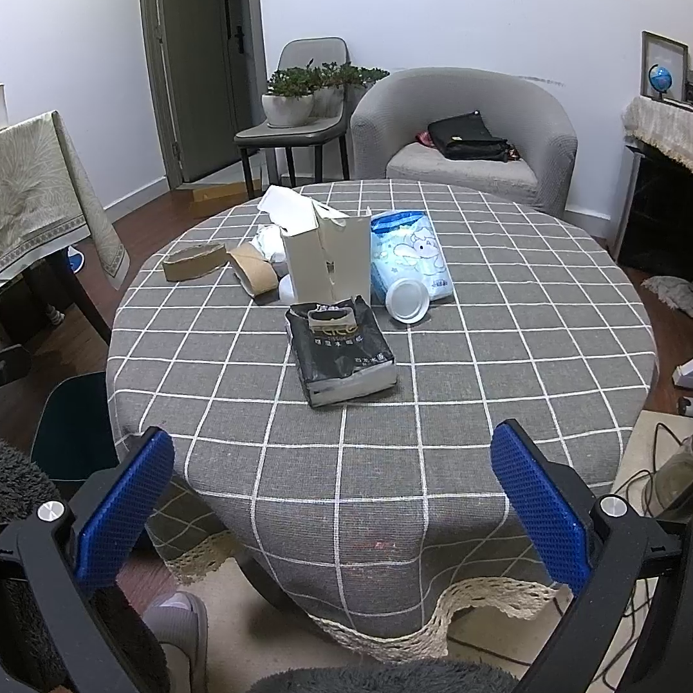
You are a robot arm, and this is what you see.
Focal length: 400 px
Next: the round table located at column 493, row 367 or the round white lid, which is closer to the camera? round table
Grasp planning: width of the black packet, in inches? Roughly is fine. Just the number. 2
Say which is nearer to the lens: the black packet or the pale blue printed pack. black packet
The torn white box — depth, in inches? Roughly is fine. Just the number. 10
